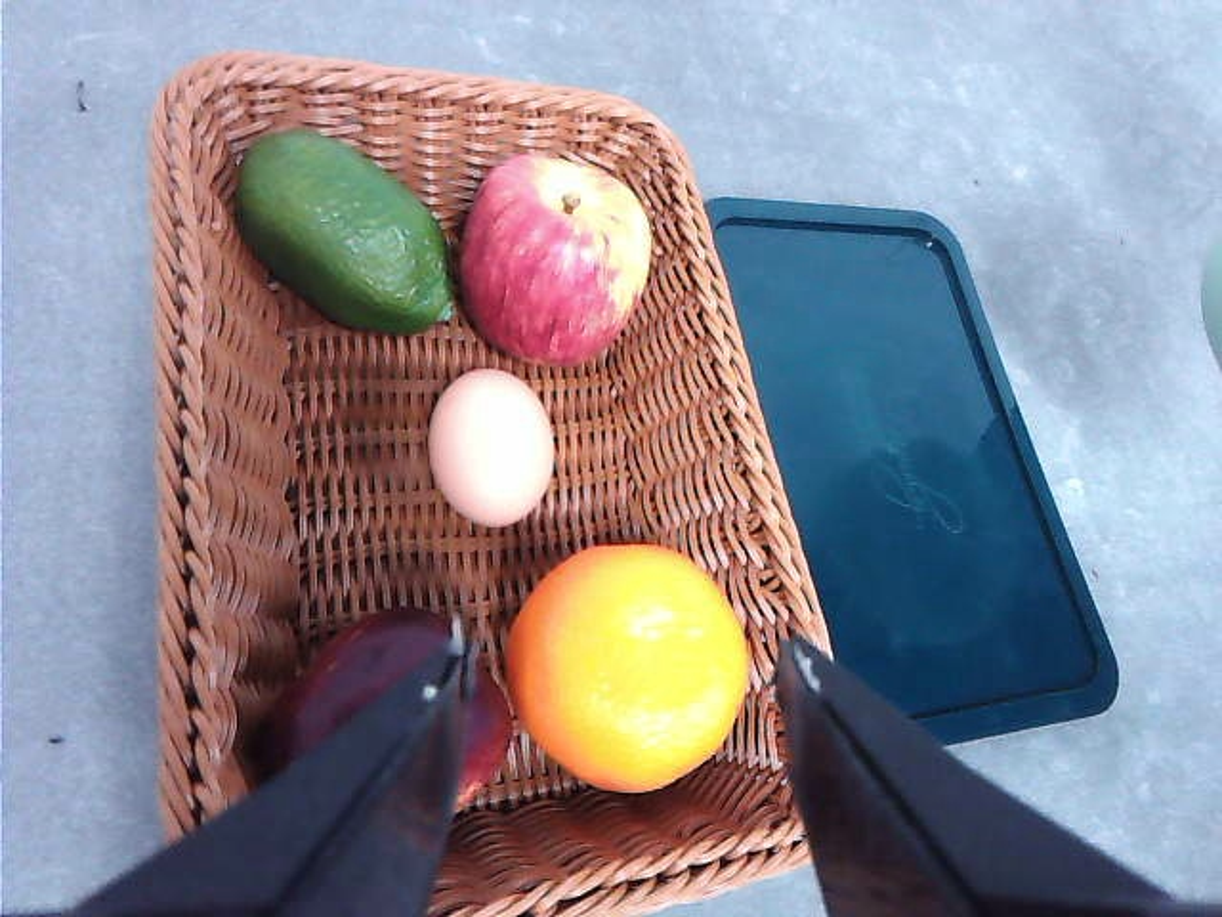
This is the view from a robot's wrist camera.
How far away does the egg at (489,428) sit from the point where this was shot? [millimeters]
298 mm
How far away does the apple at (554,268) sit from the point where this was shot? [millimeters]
301 mm
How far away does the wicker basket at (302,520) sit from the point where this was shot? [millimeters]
302 mm
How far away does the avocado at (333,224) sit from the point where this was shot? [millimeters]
295 mm
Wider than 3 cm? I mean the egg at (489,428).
Yes
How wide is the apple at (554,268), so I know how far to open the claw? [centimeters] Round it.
7 cm
